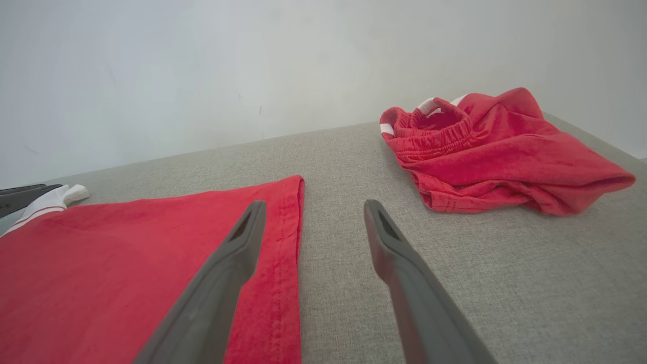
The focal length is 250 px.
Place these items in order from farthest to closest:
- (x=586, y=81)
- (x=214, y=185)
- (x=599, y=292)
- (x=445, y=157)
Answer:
(x=586, y=81) > (x=214, y=185) > (x=445, y=157) > (x=599, y=292)

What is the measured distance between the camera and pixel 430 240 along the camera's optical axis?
6.52 inches

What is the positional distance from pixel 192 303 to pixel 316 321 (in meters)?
0.090

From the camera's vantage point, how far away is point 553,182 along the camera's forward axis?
0.158m

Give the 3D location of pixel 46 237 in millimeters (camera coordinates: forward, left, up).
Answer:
(220, 257, -53)

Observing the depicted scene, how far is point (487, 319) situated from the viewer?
126mm

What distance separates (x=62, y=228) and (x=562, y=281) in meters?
0.391

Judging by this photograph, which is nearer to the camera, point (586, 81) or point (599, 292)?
point (599, 292)

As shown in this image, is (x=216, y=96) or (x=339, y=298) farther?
(x=216, y=96)

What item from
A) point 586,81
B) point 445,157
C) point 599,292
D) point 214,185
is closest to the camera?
point 599,292

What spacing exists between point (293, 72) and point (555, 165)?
1.195 ft

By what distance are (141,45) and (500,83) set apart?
0.602 metres

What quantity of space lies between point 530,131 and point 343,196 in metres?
0.156

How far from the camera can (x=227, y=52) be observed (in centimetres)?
39.2

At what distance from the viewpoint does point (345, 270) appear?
15.7 centimetres

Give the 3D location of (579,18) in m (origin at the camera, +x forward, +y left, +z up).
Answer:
(0.369, -0.407, 0.256)

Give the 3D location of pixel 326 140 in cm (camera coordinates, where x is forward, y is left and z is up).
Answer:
(30.0, -0.5, 4.8)

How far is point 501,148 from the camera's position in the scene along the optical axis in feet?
0.564

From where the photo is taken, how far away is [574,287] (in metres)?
0.131

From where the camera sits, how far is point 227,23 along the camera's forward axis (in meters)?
0.370

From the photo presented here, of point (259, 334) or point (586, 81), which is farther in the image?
point (586, 81)

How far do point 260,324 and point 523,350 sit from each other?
0.431ft

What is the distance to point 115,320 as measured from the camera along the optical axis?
0.147 m
